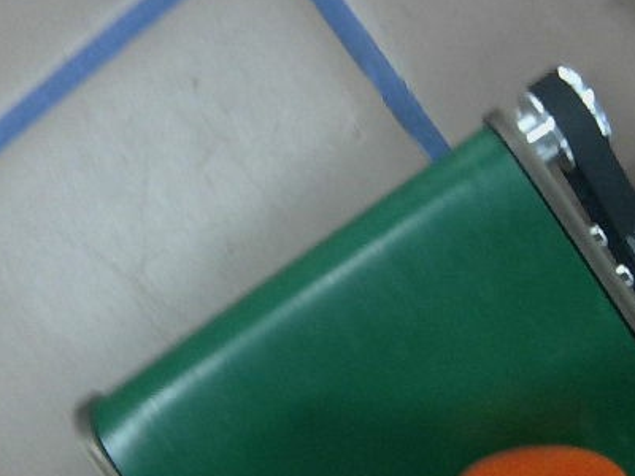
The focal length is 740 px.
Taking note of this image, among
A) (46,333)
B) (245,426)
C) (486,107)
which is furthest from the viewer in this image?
(46,333)

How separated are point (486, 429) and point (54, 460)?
0.189m

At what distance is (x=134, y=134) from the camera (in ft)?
0.962

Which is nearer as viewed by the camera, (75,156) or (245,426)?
(245,426)

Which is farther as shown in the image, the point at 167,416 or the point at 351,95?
the point at 351,95

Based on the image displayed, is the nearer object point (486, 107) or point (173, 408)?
point (173, 408)

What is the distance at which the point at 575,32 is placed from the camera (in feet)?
0.893

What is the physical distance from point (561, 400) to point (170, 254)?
16.0 cm

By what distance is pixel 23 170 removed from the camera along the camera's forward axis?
29.9 cm

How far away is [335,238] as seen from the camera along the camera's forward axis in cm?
22.4

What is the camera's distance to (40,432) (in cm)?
31.1

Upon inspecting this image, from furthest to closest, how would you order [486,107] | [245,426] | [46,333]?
1. [46,333]
2. [486,107]
3. [245,426]

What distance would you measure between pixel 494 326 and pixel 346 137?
0.104m

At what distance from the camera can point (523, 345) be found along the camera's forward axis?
0.706ft

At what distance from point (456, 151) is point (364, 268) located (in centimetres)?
4.4

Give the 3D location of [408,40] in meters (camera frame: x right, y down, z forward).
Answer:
(0.035, -0.075, 0.279)

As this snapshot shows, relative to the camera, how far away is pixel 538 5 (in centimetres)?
27.3

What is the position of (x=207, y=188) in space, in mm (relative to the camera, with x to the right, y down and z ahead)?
(-43, -20, 293)

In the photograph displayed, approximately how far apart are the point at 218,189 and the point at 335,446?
0.117 meters

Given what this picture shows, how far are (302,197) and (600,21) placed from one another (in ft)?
0.428

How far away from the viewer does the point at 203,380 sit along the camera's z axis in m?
0.224

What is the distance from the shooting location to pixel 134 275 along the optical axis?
299 millimetres

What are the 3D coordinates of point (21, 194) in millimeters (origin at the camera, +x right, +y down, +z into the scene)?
(-119, -18, 300)
